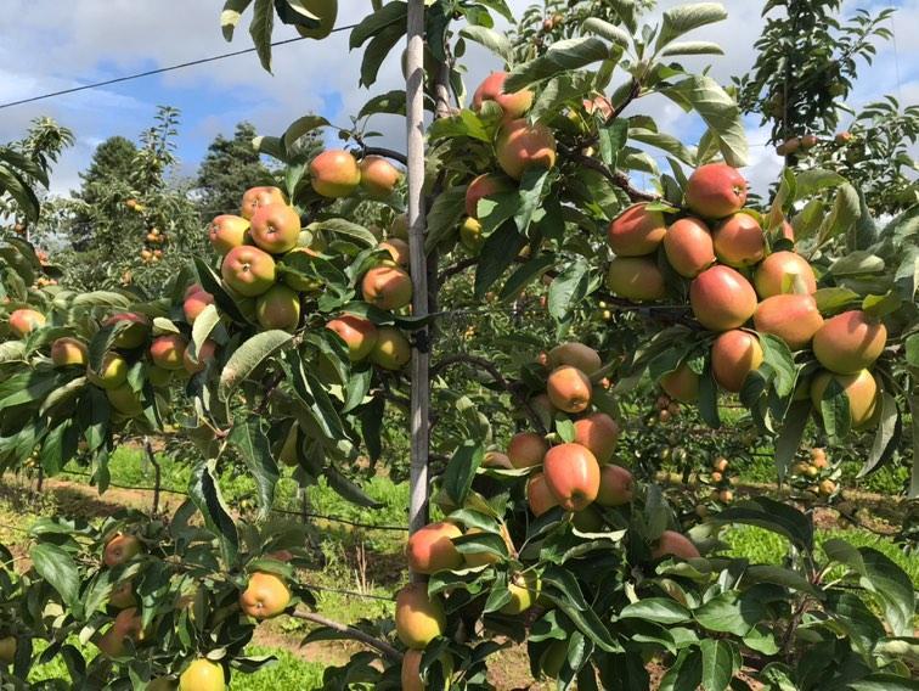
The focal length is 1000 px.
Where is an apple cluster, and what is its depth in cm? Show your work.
Pixel: (740, 292)
Edge pixels: (629, 207), (877, 397)
Apparent size = sqrt((877 - 629)^2 + (397 - 207)^2) = 312 px
Actual size ≈ 32.1 cm
Depth = focal length * actual size / apparent size = 1000 * 32.1 / 312 = 102.9 cm
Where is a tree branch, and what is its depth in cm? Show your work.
Pixel: (497, 381)
Edge pixels: (449, 355), (546, 430)
Apparent size = sqrt((546 - 449)^2 + (430 - 355)^2) = 123 px
Actual size ≈ 14.8 cm
Depth = focal length * actual size / apparent size = 1000 * 14.8 / 123 = 120.3 cm
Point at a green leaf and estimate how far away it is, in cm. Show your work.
Pixel: (214, 509)
Edge pixels: (198, 464), (234, 563)
Apparent size = sqrt((234 - 198)^2 + (563 - 464)^2) = 105 px
Actual size ≈ 11.8 cm
Depth = focal length * actual size / apparent size = 1000 * 11.8 / 105 = 112.4 cm
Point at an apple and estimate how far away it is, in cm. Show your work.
Pixel: (789, 319)
Edge pixels: (756, 312), (822, 325)
Apparent size = sqrt((822 - 756)^2 + (325 - 312)^2) = 67 px
Actual size ≈ 6.7 cm
Depth = focal length * actual size / apparent size = 1000 * 6.7 / 67 = 100.0 cm
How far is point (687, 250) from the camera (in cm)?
103.6
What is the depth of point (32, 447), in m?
1.291
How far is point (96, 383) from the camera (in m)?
1.281
